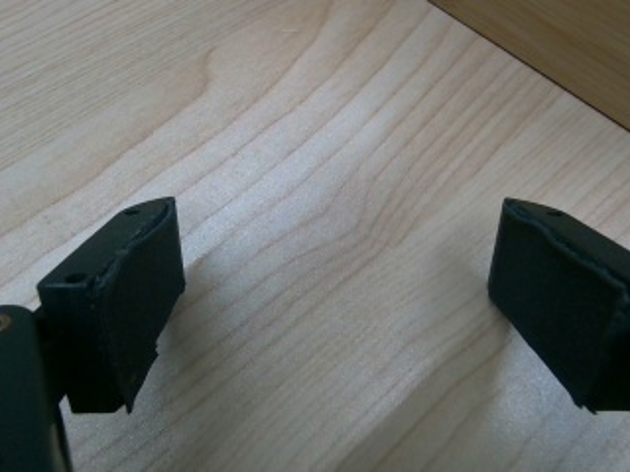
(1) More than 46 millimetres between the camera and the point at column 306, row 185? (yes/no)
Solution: yes
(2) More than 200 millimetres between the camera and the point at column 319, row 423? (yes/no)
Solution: no
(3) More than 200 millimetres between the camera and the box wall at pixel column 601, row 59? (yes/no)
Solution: no
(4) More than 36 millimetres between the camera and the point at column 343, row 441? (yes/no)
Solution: yes
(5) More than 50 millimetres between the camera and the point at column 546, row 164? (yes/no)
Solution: yes
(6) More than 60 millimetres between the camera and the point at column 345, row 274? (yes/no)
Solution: yes
